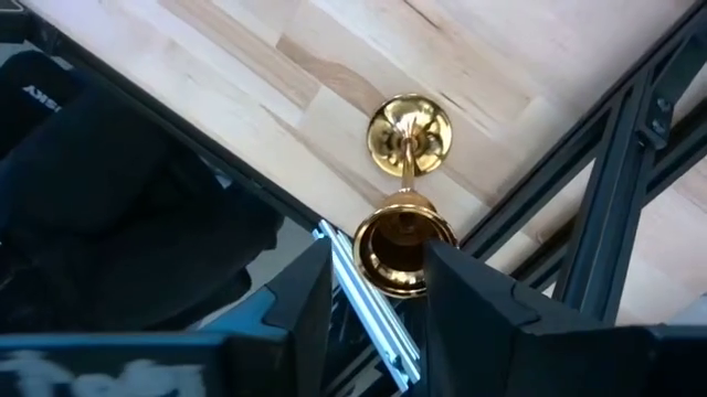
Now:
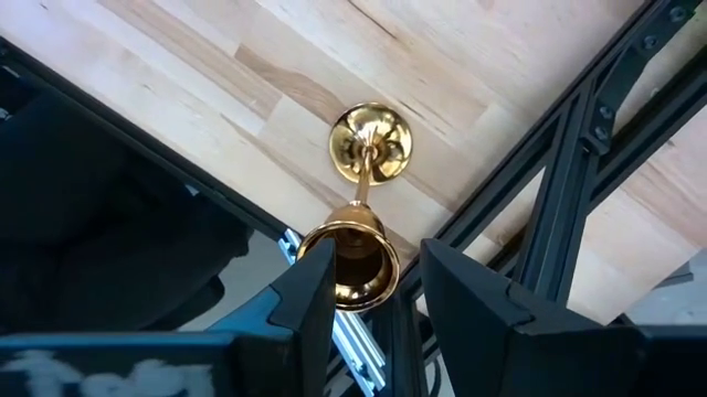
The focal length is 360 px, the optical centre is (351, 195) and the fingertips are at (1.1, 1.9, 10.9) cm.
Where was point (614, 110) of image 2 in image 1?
[673, 103]
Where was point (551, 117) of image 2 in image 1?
[601, 109]
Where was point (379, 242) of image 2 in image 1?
[438, 226]
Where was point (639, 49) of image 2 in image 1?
[702, 38]
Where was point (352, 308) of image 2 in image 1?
[409, 294]
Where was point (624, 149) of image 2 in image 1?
[681, 143]
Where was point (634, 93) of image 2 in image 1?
[694, 84]
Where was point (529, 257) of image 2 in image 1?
[579, 251]
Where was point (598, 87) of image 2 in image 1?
[655, 78]
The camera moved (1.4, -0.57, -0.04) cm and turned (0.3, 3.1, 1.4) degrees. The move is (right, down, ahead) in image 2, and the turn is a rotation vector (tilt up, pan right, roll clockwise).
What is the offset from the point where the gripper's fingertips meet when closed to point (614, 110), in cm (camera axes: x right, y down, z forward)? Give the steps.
In image 1: (673, 103)
Lens distortion: small
Without the rotation = (673, 103) rotated by (-0.3, -3.1, -1.4) degrees = (637, 102)
Disparity in x = 637 - 614 = 23 px
Pixels from centre = 637 - 351 = 286 px
Depth = (focal length * move right - pixels from centre * move ahead) / disparity = (360 * 1.4 - 286 * (-0.04)) / 23 = (504 - (-11.44)) / 23 = 515.44 / 23 = 22.4 cm
Right of the camera ~ 16.6 cm
Down from the camera ~ -5.4 cm
From the fingertips = (right, down, depth) - fingertips = (16.6, -5.4, 22.4) - (1.1, 1.9, 10.9) = (15.5, -7.3, 11.5) cm
Between the fingers? no
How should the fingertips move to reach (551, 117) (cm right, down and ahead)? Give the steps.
In image 1: (601, 109)
Lens distortion: small
Without the rotation = (601, 109) rotated by (-0.3, -3.1, -1.4) degrees = (571, 108)
Disparity in x = 571 - 551 = 20 px
Pixels from centre = 571 - 351 = 220 px
Depth = (focal length * move right - pixels from centre * move ahead) / disparity = (360 * 1.4 - 220 * (-0.04)) / 20 = (504 - (-8.8)) / 20 = 512.8 / 20 = 25.6 cm
Right of the camera ~ 14.4 cm
Down from the camera ~ -5.6 cm
From the fingertips = (right, down, depth) - fingertips = (14.4, -5.6, 25.6) - (1.1, 1.9, 10.9) = (13.3, -7.5, 14.7) cm
Between the fingers? no
